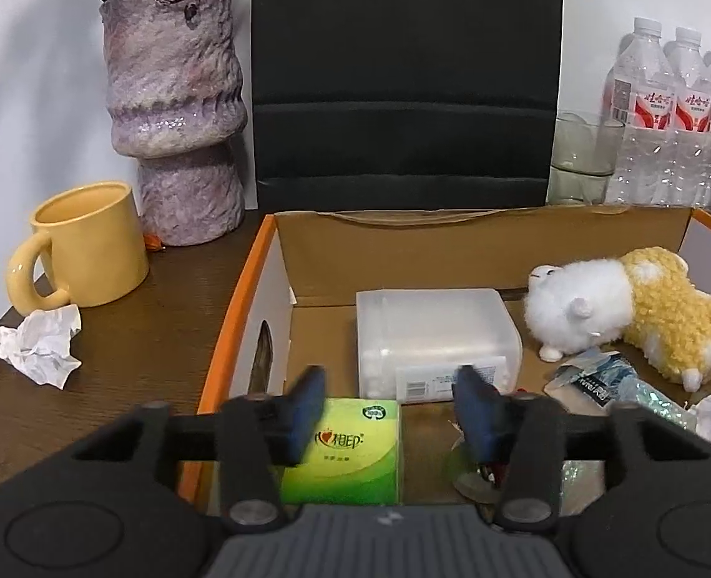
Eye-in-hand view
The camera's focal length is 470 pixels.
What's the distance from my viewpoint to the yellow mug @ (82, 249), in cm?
31.7 cm
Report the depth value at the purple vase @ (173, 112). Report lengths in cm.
35.3 cm
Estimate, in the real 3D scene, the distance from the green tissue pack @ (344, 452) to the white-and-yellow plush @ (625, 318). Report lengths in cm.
18.4 cm
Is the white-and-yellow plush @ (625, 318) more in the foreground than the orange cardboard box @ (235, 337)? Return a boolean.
false
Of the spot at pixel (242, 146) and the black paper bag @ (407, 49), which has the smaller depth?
the black paper bag @ (407, 49)
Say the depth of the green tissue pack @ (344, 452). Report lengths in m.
0.196 m
